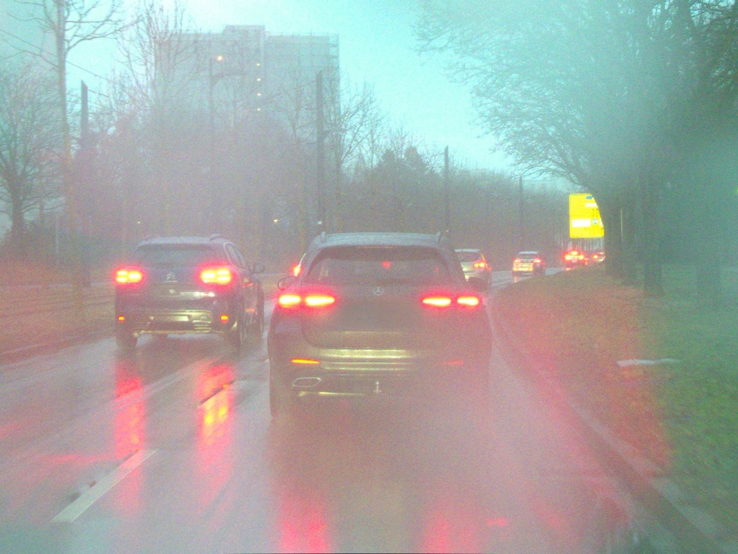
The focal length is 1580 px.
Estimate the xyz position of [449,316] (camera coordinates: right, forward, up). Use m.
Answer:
(0.62, 12.27, -0.30)

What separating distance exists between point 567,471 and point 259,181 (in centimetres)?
325

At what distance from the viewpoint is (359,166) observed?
12.3 meters

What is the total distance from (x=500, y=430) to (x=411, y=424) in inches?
27.2

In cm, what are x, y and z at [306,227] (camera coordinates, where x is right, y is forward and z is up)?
(-49, 1227, 38)

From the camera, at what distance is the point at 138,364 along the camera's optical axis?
22.2 meters

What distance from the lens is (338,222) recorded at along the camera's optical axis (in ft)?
40.3

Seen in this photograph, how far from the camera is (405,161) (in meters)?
12.2

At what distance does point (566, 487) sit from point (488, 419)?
783 mm

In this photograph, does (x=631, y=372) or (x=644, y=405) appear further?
(x=631, y=372)

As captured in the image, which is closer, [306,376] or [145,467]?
[145,467]

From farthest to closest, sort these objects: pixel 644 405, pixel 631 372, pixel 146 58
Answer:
pixel 146 58, pixel 631 372, pixel 644 405

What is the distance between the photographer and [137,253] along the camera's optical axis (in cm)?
2214

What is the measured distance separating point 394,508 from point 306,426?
3.02 ft

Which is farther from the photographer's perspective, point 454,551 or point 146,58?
point 146,58

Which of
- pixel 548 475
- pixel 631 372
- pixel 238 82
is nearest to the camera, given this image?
pixel 548 475

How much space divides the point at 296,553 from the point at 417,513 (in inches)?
38.5

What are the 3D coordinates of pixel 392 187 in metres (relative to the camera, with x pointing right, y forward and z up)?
(0.18, 12.29, 0.69)

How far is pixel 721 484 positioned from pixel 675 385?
6704 millimetres

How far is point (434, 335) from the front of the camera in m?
12.3

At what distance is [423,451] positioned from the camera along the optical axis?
40.2 ft

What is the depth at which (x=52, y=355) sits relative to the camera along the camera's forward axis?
21346 millimetres

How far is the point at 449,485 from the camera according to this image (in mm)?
12204
